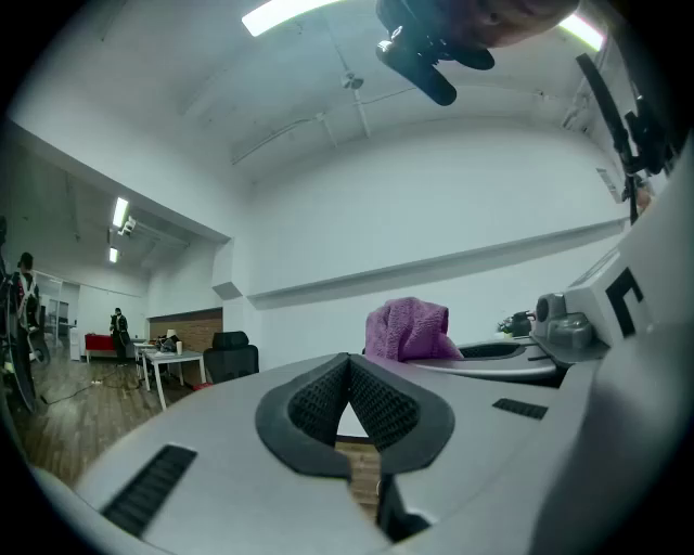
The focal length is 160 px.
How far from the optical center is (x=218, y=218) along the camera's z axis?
1.487m

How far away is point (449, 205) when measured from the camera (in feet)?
3.766

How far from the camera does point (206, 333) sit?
2034 mm

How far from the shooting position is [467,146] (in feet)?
3.865

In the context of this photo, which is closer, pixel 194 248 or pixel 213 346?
pixel 213 346

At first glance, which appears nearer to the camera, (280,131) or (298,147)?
(280,131)

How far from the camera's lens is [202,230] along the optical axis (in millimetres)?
1379

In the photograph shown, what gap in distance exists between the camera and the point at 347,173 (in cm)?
152.6

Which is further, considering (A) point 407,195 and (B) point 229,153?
(B) point 229,153

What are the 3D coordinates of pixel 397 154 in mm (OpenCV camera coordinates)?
(515, -1222, 1398)

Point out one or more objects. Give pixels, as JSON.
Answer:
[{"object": "cloth", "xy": [406, 332]}]

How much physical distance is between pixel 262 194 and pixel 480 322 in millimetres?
2709

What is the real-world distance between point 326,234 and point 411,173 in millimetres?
964

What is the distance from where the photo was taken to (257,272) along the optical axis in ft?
5.329

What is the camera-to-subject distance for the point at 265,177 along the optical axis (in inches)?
78.36

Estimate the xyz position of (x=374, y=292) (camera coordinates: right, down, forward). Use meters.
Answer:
(0.236, 0.141, 1.349)

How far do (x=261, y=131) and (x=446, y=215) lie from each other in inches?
88.50

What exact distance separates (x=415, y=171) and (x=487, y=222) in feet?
2.513
